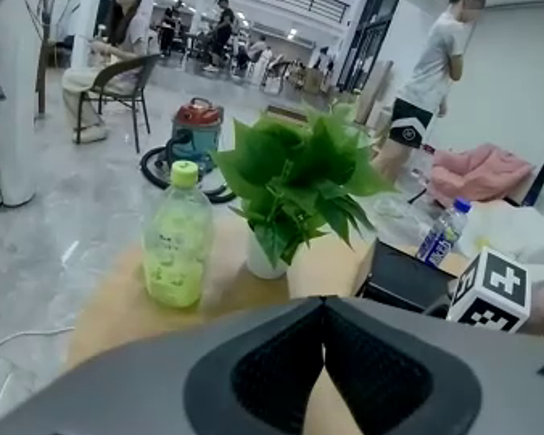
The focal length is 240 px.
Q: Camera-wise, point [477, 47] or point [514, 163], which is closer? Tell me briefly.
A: Point [514, 163] is in front.
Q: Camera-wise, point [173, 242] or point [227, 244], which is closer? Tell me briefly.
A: Point [173, 242] is in front.
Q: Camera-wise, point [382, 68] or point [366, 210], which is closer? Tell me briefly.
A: Point [366, 210] is in front.
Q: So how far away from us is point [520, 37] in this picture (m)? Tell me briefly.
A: Roughly 1.3 m.
